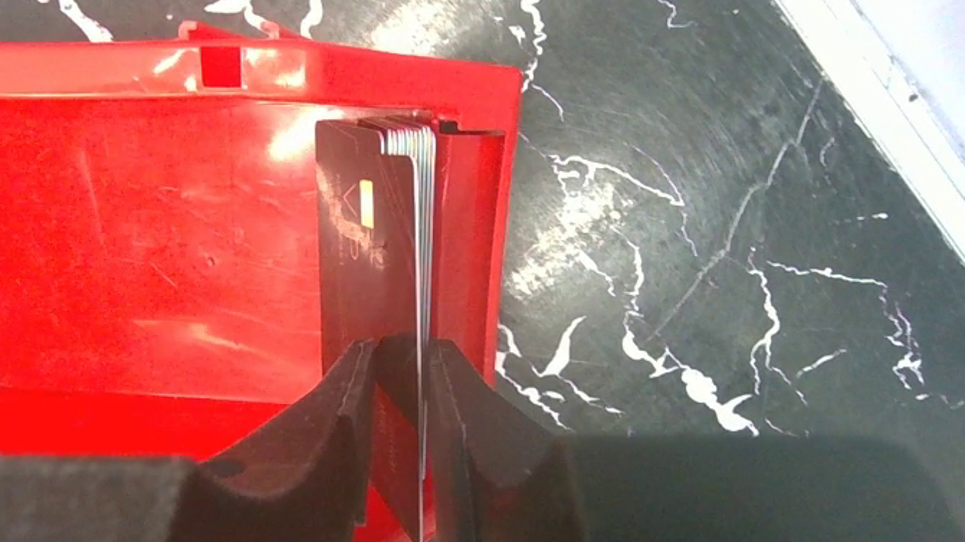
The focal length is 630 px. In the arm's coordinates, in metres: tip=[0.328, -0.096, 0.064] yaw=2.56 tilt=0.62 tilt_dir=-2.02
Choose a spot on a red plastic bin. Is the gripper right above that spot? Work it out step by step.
Red plastic bin: pixel (59, 247)
Going straight down, the gripper lands at: (376, 346)
Error right in the image: about -0.103 m
Error up in the image: about 0.013 m
Image right, in the arm's axes = (cos(yaw), sin(yaw)) = (cos(2.56), sin(2.56)) = (-0.836, 0.549)
Image up, in the arm's axes = (-sin(yaw), cos(yaw)) = (-0.549, -0.836)
Move = error right * image right + error up * image up = -0.103 * (-0.836, 0.549) + 0.013 * (-0.549, -0.836) = (0.079, -0.067) m
Target = tip + move = (0.328, -0.096) + (0.079, -0.067) = (0.407, -0.163) m
Distance to move = sqrt(0.079^2 + (-0.067)^2) = 0.104 m
Lined up (within 0.02 m)? 0.104 >= 0.02, so no
